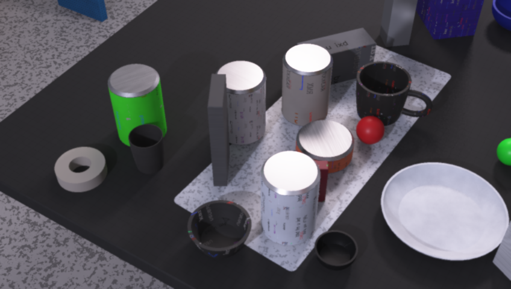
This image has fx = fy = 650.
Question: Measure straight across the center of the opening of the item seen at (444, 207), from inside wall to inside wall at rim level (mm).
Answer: ~162 mm

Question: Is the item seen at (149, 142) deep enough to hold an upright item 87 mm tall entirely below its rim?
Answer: Nope

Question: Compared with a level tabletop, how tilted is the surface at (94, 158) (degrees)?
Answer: ~0°

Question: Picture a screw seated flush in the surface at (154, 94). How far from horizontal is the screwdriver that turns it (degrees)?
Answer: ~0°

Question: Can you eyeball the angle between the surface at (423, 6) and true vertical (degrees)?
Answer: ~0°

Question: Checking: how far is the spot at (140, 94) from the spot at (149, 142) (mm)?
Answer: ~85 mm

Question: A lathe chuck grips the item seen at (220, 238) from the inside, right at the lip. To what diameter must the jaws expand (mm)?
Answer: ~74 mm

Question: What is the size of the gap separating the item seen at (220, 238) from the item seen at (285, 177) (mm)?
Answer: ~16 mm

